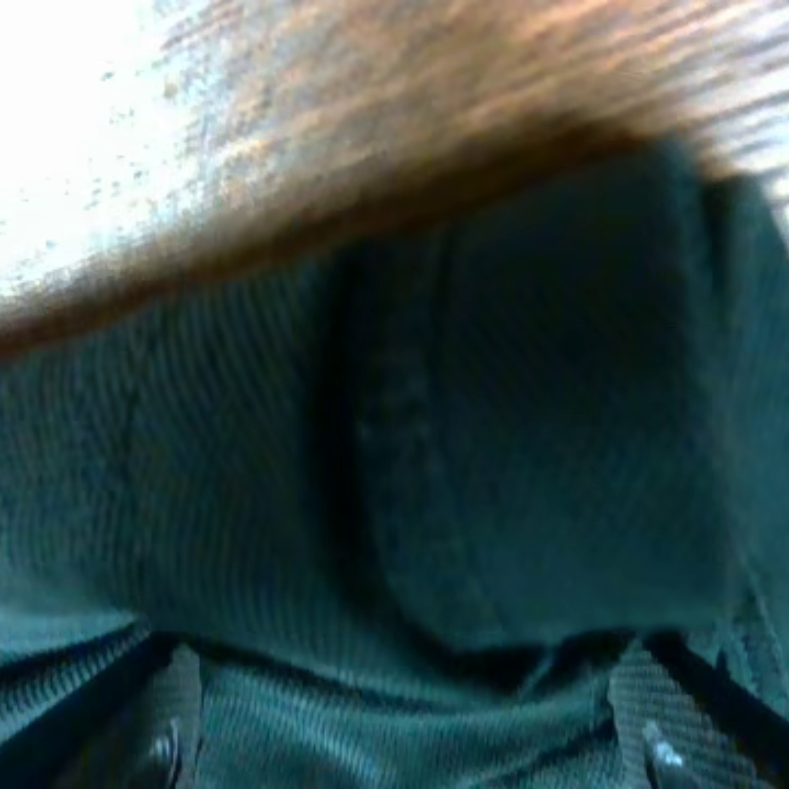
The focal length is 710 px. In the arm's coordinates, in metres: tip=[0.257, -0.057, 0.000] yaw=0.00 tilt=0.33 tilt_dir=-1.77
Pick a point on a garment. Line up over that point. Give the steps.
Garment: pixel (448, 456)
Spot straight below the gripper: (423, 653)
Error right in the picture ≈ 0.002 m
Error up in the picture ≈ 0.037 m
Picture right, in the arm's axes = (cos(yaw), sin(yaw)) = (cos(0.00), sin(0.00)) = (1.000, 0.000)
Picture up, in the arm's axes = (-sin(yaw), cos(yaw)) = (0.000, 1.000)
Move = error right × picture right + error up × picture up = 0.002 × (1.000, 0.000) + 0.037 × (0.000, 1.000) = (0.002, 0.037) m
New position = tip + move = (0.257, -0.057) + (0.002, 0.037) = (0.259, -0.020) m
Length of the move = √(0.002² + 0.037²) = 0.037 m
Lined up before the move (within 0.02 m)? 0.037 ≥ 0.02, so no
